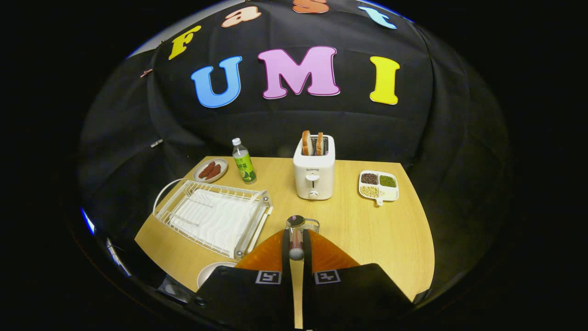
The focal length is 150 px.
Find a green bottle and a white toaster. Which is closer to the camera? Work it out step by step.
Green bottle: pixel (240, 151), depth ≈ 50.9 cm
White toaster: pixel (313, 166), depth ≈ 39.8 cm
Comparison: 39.8 < 50.9
Closer to the camera: white toaster
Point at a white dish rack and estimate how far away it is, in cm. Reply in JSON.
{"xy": [217, 214], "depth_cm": 45.0}
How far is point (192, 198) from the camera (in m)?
0.520
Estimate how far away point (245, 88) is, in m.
0.587
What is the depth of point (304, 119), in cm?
67.2
